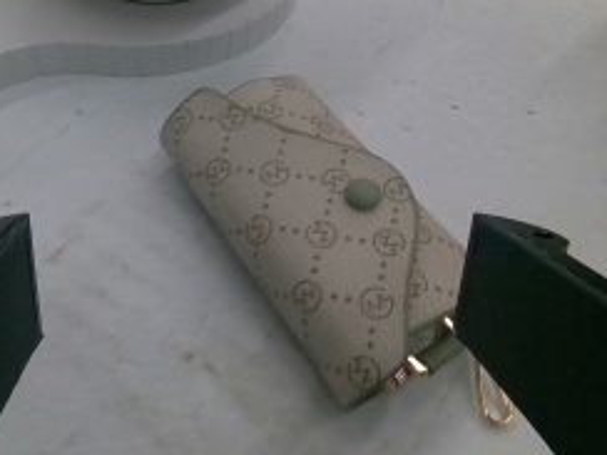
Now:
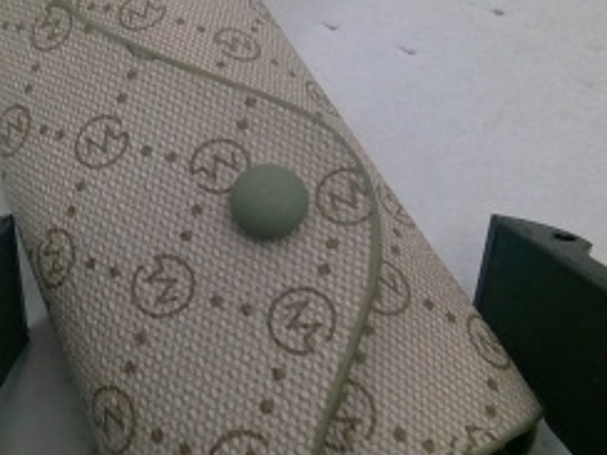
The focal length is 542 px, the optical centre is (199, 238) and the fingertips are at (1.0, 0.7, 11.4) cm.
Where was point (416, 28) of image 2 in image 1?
[409, 115]
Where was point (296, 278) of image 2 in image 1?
[382, 225]
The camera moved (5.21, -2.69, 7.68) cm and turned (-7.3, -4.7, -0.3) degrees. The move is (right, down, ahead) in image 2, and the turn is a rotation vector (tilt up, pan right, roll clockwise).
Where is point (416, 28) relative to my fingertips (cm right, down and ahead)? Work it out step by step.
Same point in image 1: (409, 115)
Lens distortion: small
Without the rotation = (409, 115) rotated by (7.3, 4.7, 0.3) degrees = (472, 35)
Parallax in x = 472 - 416 = 56 px
Pixels from centre = 472 - 199 = 273 px
Depth = (focal length × move right - pixels from centre × move ahead) / parallax = (542 × 5.21 - 273 × 7.68) / 56 = (2823.82 - 2096.64) / 56 = 727.18 / 56 = 13.0 cm
Right of the camera = (x - centre x) × depth / focal length = (416 - 199) × 13.0 / 542 = 5.2 cm
Down from the camera = (y - centre y) × depth / focal length = (28 - 238) × 13.0 / 542 = -5.0 cm
From the fingertips = (right, down, depth) - fingertips = (5.2, -5.0, 13.0) - (1.0, 0.7, 11.4) = (4.2, -5.7, 1.6) cm
If I closed now, would that point be between the fingertips? no
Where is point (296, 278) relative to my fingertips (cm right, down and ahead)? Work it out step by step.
Same point in image 1: (382, 225)
Lens distortion: small
Without the rotation = (382, 225) rotated by (7.3, 4.7, 0.3) degrees = (436, 155)
Parallax in x = 436 - 296 = 140 px
Pixels from centre = 436 - 199 = 237 px
Depth = (focal length × move right - pixels from centre × move ahead) / parallax = (542 × 5.21 - 237 × 7.68) / 140 = (2823.82 - 1820.16) / 140 = 1003.66 / 140 = 7.2 cm
Right of the camera = (x - centre x) × depth / focal length = (296 - 199) × 7.2 / 542 = 1.3 cm
Down from the camera = (y - centre y) × depth / focal length = (278 - 238) × 7.2 / 542 = 0.5 cm
From the fingertips = (right, down, depth) - fingertips = (1.3, 0.5, 7.2) - (1.0, 0.7, 11.4) = (0.3, -0.2, -4.2) cm
If I closed now, would that point be between the fingertips? maybe
